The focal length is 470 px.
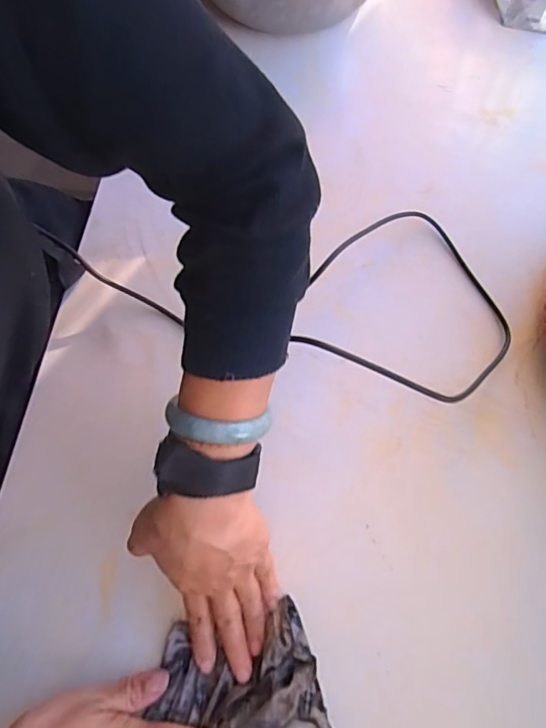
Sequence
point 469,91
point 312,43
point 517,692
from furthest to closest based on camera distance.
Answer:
point 312,43 > point 469,91 > point 517,692

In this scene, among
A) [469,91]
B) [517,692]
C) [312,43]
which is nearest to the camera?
[517,692]

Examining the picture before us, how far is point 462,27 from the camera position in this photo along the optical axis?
0.454 meters

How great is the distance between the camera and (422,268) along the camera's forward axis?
1.450 ft

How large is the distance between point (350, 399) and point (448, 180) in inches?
9.76

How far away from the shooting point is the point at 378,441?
16.82 inches

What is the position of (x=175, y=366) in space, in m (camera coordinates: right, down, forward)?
(-0.088, -0.005, 0.478)

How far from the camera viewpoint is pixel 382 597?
0.416 m

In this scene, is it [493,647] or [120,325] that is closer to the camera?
[493,647]

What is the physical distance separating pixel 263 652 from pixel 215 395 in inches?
8.91

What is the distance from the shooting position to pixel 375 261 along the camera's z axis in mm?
449

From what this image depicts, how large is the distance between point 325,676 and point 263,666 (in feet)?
0.153

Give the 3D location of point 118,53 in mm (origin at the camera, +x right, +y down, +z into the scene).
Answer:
(-62, -124, 176)

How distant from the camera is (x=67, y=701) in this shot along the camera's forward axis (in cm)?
40.8

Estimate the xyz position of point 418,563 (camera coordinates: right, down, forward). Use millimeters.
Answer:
(124, 156, 417)

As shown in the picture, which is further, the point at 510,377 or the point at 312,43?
the point at 312,43

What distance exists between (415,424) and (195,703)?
259 mm

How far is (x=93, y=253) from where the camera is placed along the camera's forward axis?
1.613 feet

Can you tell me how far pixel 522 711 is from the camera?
0.397m

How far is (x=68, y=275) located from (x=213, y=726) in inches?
14.75

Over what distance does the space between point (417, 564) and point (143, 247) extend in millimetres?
383

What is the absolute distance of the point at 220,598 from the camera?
15.72 inches

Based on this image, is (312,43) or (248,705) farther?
(312,43)
